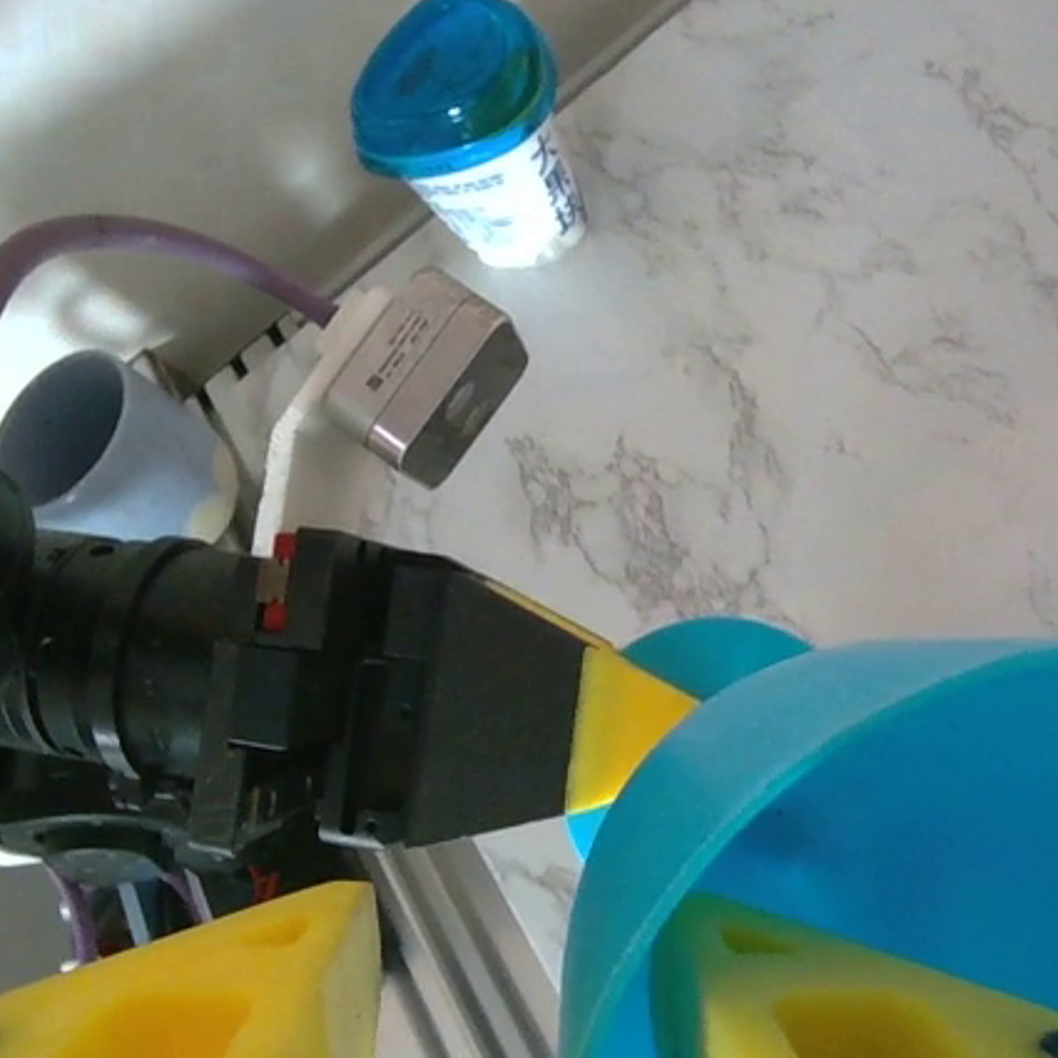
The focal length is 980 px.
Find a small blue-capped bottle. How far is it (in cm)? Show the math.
Pixel: (451, 103)
Edges: (383, 39), (584, 202)
Apparent size = sqrt((584 - 383)^2 + (202 - 39)^2) = 259 px
Actual size ≈ 12.1 cm
Distance from the camera = focal length * actual size / apparent size = 980 * 12.1 / 259 = 45.8 cm
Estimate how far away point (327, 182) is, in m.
0.594
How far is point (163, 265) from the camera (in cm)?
57.8
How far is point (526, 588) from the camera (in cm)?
43.6
